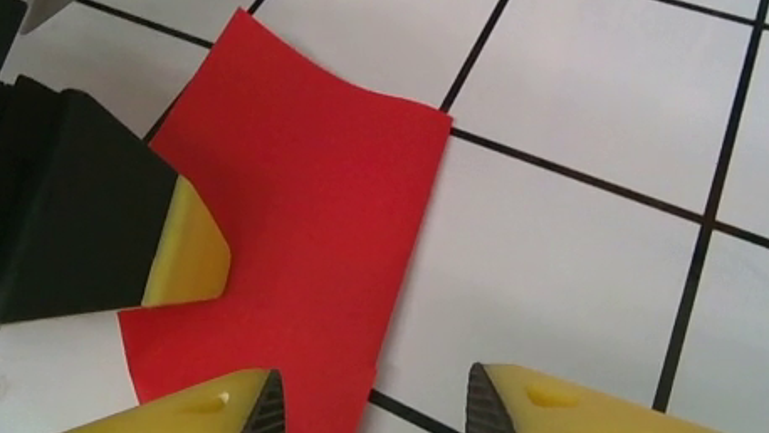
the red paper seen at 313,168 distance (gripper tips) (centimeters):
15
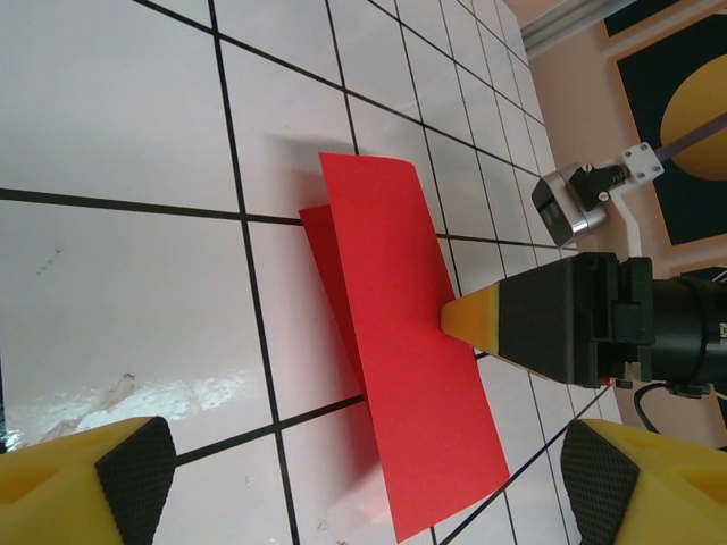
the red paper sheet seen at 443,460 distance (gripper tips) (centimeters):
16
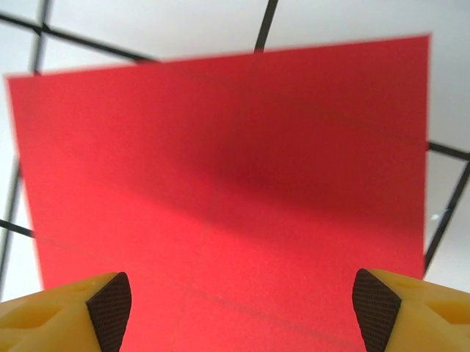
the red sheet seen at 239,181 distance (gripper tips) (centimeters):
5
